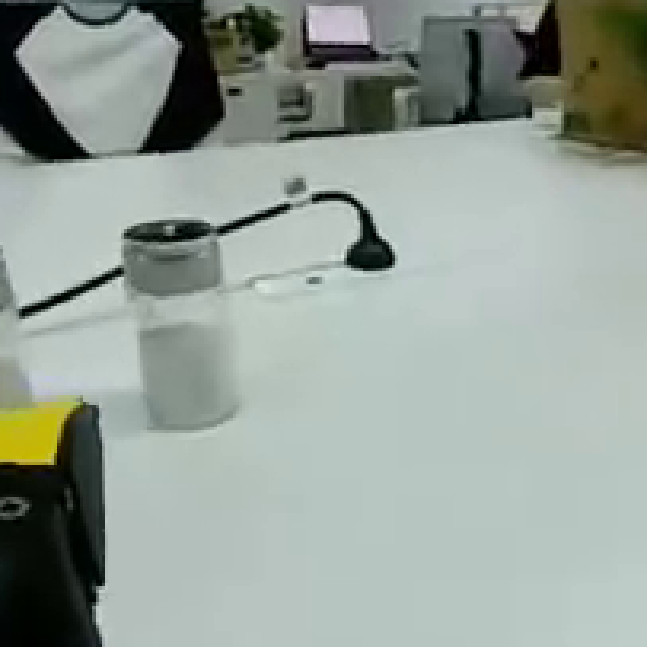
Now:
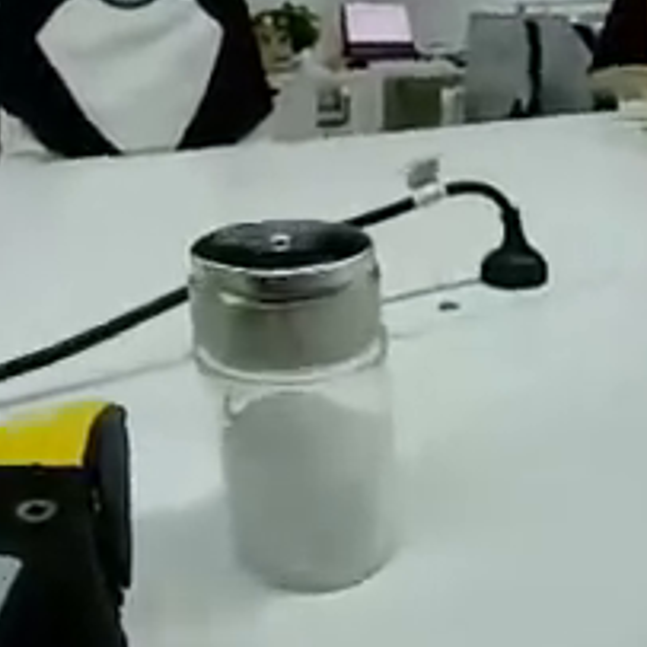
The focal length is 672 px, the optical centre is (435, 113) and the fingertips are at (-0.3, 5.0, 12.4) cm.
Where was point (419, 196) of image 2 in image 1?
[293, 201]
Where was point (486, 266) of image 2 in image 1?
[349, 254]
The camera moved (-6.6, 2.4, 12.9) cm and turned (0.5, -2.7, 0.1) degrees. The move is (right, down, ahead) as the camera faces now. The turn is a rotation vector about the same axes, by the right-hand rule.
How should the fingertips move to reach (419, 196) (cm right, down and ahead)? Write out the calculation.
Same point in image 1: (293, 201)
Lens distortion: small
Without the rotation = (293, 201) rotated by (-0.5, 2.7, -0.1) degrees = (326, 206)
Disparity in x = 326 - 419 = -93 px
Pixels from centre = 326 - 435 = -109 px
Depth = (focal length * move right - pixels from centre * move ahead) / disparity = (672 * (-6.6) - (-109) * 12.9) / (-93) = (-4435.2 - (-1406.1)) / (-93) = -3029.1 / (-93) = 32.6 cm
Right of the camera = (x - centre x) * depth / focal length = (419 - 435) * 32.6 / 672 = -0.8 cm
Down from the camera = (y - centre y) * depth / focal length = (196 - 113) * 32.6 / 672 = 4.0 cm
Offset = (right, down, depth) - fingertips = (-0.8, 4.0, 32.6) - (-0.3, 5.0, 12.4) = (-0.5, -1.0, 20.2) cm
If I closed now, would that point be between the fingertips? no
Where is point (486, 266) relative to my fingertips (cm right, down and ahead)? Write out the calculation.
Same point in image 1: (349, 254)
Lens distortion: small
Without the rotation = (349, 254) rotated by (-0.5, 2.7, -0.1) degrees = (381, 260)
Disparity in x = 381 - 486 = -105 px
Pixels from centre = 381 - 435 = -54 px
Depth = (focal length * move right - pixels from centre * move ahead) / disparity = (672 * (-6.6) - (-54) * 12.9) / (-105) = (-4435.2 - (-696.6)) / (-105) = -3738.6 / (-105) = 35.6 cm
Right of the camera ≈ 2.7 cm
Down from the camera ≈ 8.3 cm
Offset = (right, down, depth) - fingertips = (2.7, 8.3, 35.6) - (-0.3, 5.0, 12.4) = (3.0, 3.3, 23.2) cm
If I closed now, would that point be between the fingertips? no
